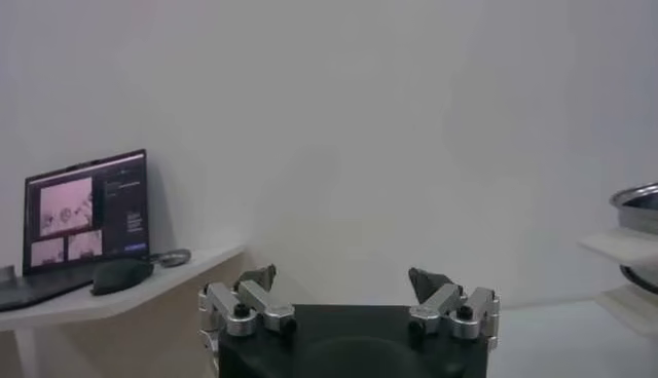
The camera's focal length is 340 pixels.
Tell me which of pixel (233, 35) and pixel (594, 338) is more distant from the lens.
I think pixel (233, 35).
Where in the image do you see a laptop, and how far from the camera (in centimeters)?
(88, 212), 78.4cm
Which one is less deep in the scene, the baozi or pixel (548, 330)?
I can't answer that: there isn't a baozi in the photo.
